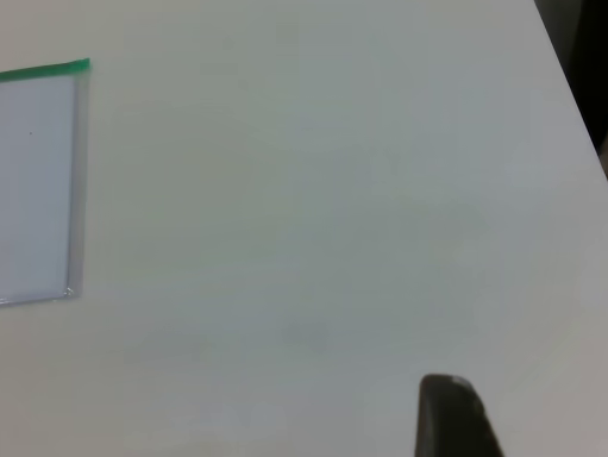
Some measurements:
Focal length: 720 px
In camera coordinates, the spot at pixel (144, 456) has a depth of 46.9 cm.
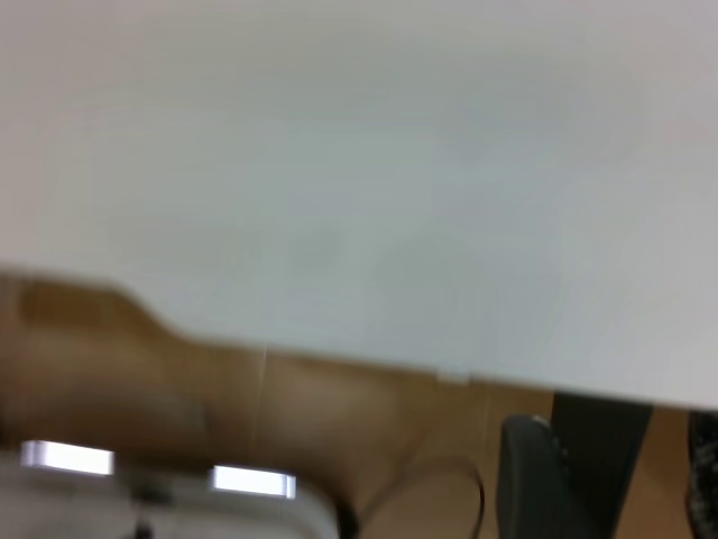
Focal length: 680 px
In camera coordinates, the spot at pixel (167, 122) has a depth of 43.4 cm.
